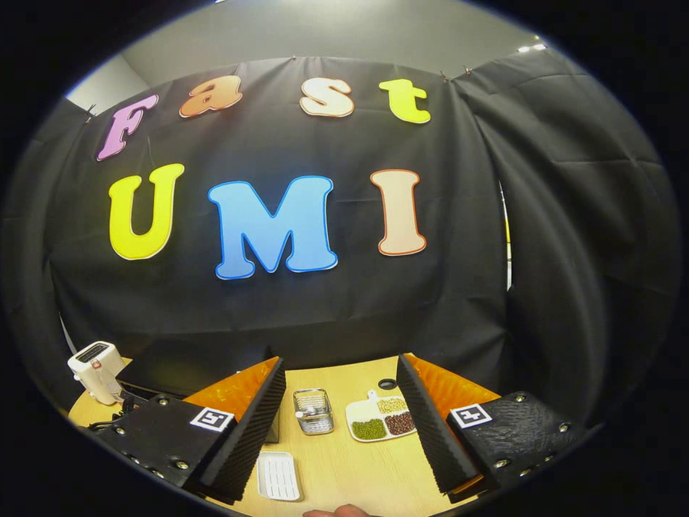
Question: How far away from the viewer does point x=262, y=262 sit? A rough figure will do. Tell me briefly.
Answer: Roughly 591 mm.

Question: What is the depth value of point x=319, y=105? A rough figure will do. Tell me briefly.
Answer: The camera is 597 mm from point x=319, y=105.

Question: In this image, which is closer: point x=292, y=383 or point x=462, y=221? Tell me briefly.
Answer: I'd say point x=292, y=383.

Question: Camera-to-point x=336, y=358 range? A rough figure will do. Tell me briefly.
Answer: Approximately 650 mm.

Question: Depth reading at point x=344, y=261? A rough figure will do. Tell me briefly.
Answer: About 641 mm from the camera.

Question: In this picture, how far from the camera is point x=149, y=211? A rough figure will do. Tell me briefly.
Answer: Somewhere near 489 mm.

